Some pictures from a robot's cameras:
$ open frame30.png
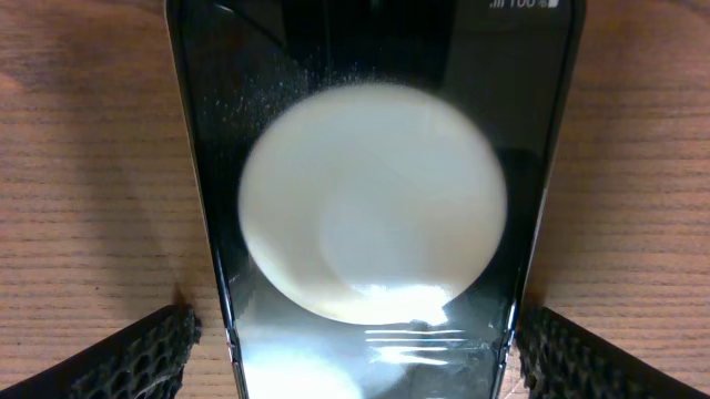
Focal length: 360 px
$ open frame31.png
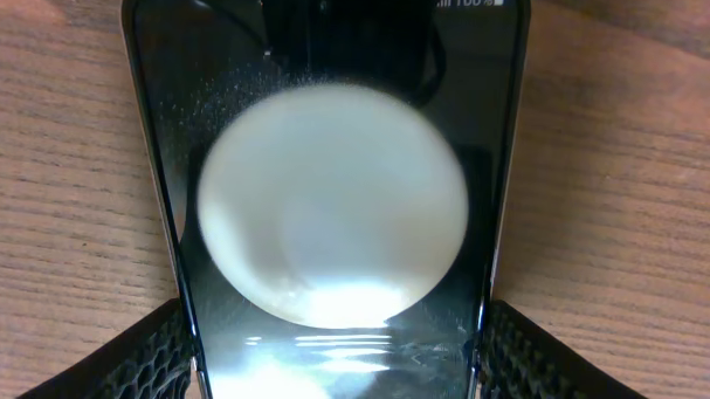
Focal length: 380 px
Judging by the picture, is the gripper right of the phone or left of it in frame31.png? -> Right.
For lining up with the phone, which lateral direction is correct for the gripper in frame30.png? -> Right.
